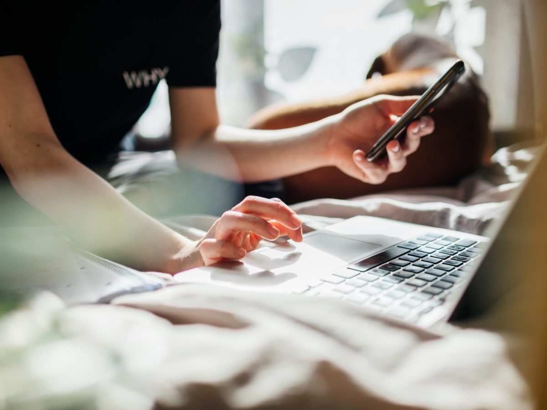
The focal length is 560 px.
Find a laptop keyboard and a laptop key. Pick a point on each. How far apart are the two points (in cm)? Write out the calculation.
Laptop keyboard: at (404, 276), depth ~ 55.6 cm
Laptop key: at (378, 259), depth ~ 59.6 cm
Gap in the image plane ~ 2.2 cm
Depth gap = 59.6 - 55.6 = 4.0 cm
Distance = sqrt(gap in the image plane**2 + depth gap**2) = sqrt(2.2**2 + 4.0**2) = 4.6 cm
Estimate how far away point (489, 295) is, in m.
0.483
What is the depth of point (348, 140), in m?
0.879
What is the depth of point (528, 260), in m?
0.467
